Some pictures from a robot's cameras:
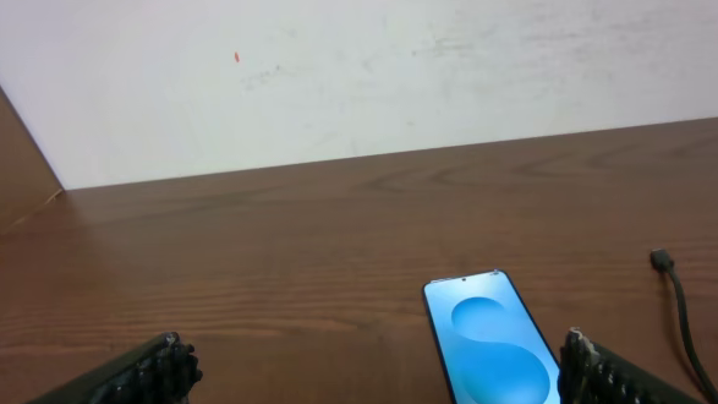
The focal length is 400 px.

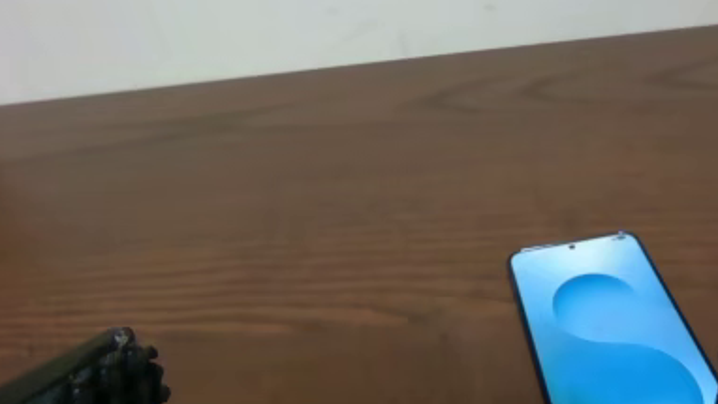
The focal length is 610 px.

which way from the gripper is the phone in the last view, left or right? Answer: Right.
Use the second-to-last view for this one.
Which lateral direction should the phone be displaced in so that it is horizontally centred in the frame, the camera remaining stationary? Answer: Left.
